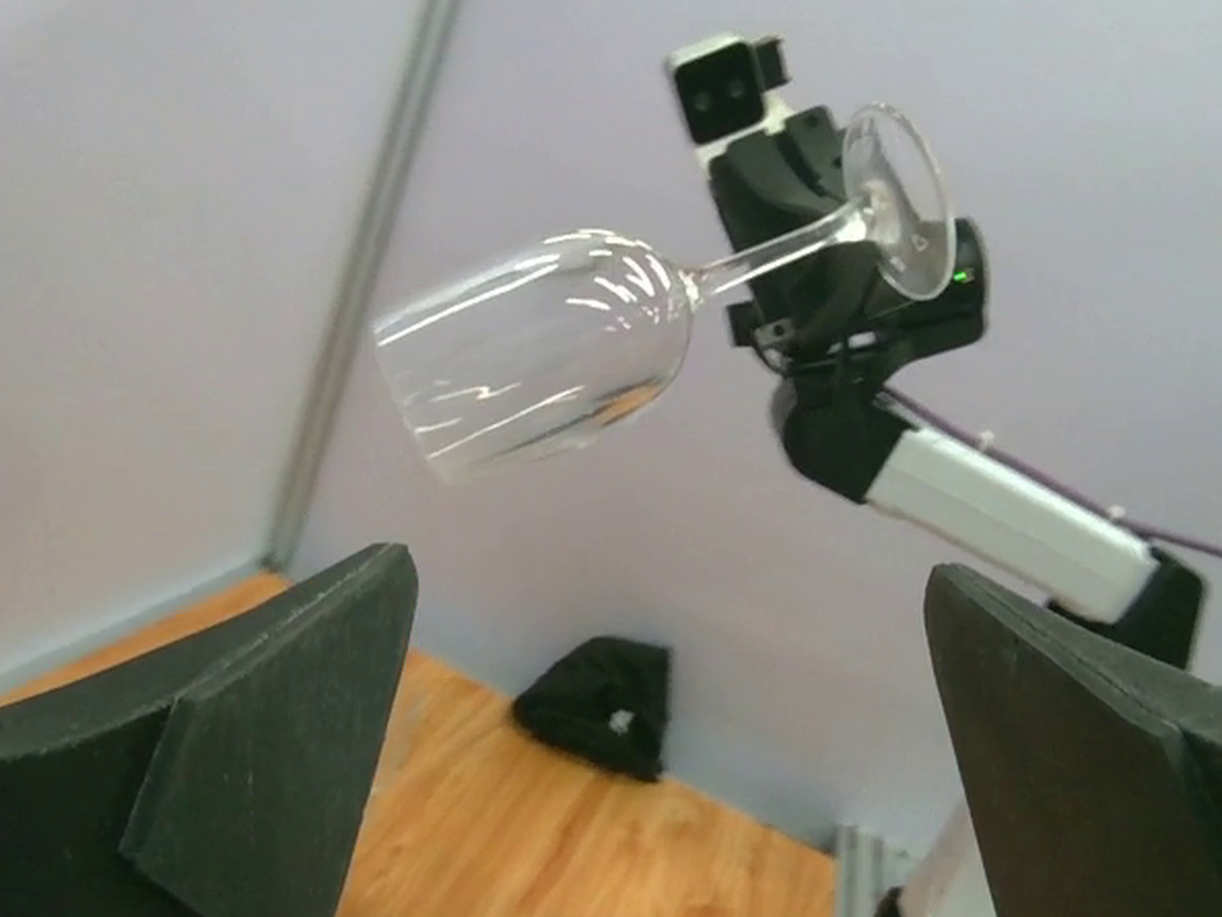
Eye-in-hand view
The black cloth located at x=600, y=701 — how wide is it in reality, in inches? 6.2 inches.
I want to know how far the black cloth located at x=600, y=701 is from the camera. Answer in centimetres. 91.9 centimetres.
